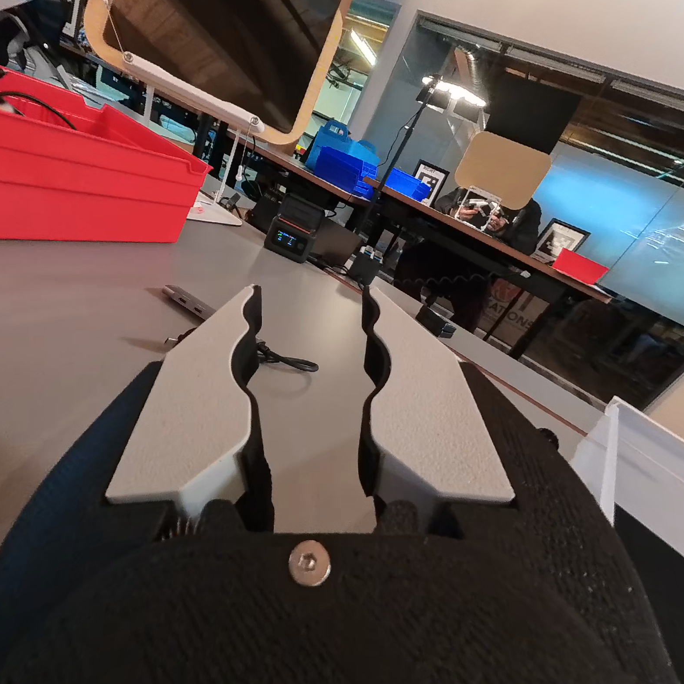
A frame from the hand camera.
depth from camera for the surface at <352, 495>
Somewhere near 22.9 cm.
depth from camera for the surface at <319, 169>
Somewhere near 193.7 cm.
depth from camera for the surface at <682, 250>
Somewhere near 314.9 cm.
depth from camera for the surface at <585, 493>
Somewhere near 6.9 cm.
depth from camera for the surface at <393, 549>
Somewhere near 5.5 cm.
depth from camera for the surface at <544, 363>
Somewhere near 382.1 cm.
